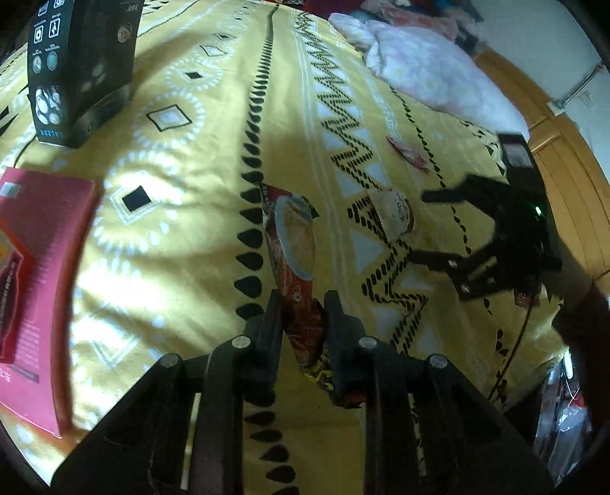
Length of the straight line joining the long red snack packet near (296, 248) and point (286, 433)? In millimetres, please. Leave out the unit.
115
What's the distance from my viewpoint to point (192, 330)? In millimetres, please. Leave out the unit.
122
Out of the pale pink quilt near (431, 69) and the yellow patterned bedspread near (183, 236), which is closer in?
yellow patterned bedspread
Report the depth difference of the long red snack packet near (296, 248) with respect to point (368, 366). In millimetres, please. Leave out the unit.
34
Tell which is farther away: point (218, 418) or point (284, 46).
point (284, 46)
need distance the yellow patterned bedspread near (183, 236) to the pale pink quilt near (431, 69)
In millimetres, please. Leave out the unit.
780
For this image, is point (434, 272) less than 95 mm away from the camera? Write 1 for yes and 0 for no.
0
